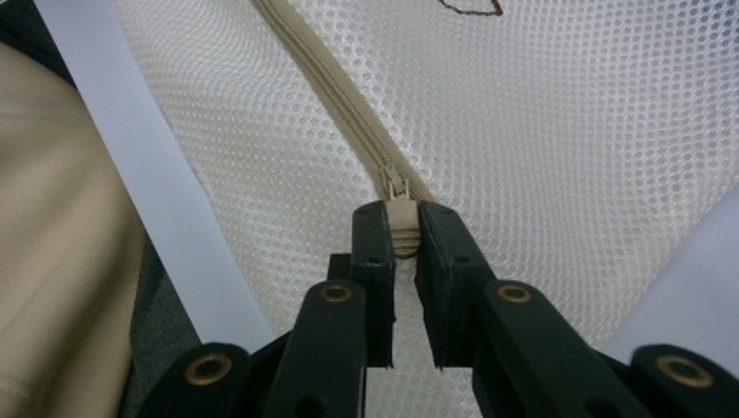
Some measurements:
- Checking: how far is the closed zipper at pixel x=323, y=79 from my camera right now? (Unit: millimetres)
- around 130mm
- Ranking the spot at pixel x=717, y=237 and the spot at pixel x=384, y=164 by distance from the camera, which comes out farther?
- the spot at pixel x=717, y=237
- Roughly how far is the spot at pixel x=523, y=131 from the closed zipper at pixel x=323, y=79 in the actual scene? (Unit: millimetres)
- around 88mm
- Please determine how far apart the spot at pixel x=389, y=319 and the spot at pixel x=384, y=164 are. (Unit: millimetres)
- around 53mm
